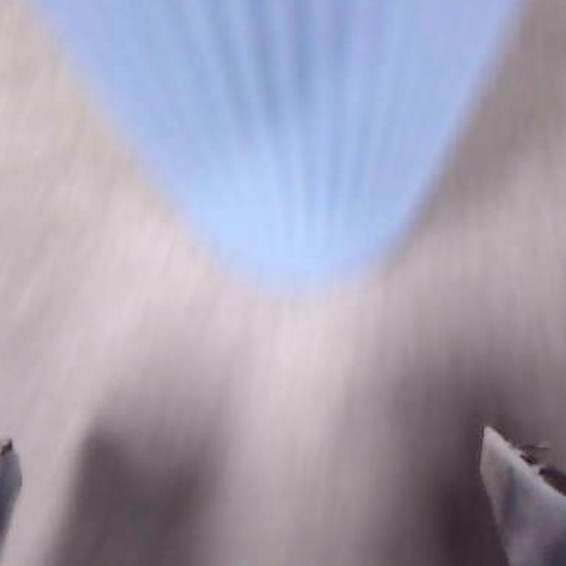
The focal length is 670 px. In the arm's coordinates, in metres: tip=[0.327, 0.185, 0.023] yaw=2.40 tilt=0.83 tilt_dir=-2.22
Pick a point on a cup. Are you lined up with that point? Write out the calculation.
Cup: at (284, 113)
Going straight down, the gripper lands at: (262, 474)
Error right in the image ≈ 0.008 m
Error up in the image ≈ 0.027 m
Image right, in the arm's axes = (cos(yaw), sin(yaw)) = (cos(2.40), sin(2.40)) = (-0.737, 0.675)
Image up, in the arm's axes = (-sin(yaw), cos(yaw)) = (-0.675, -0.737)
Move = error right × image right + error up × image up = 0.008 × (-0.737, 0.675) + 0.027 × (-0.675, -0.737) = (-0.024, -0.014) m
Target = tip + move = (0.327, 0.185) + (-0.024, -0.014) = (0.303, 0.171) m
Length of the move = √((-0.024)² + (-0.014)²) = 0.028 m
Lined up (within 0.02 m)? 0.028 ≥ 0.02, so no
